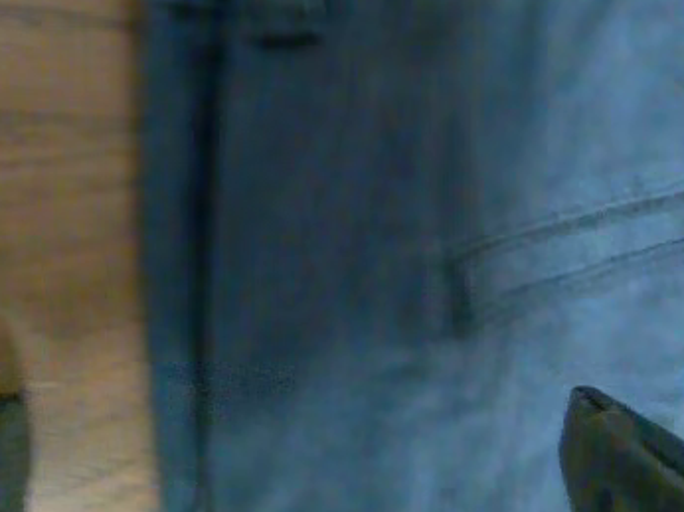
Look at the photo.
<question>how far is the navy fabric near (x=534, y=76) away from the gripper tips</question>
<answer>Roughly 10.1 cm.</answer>
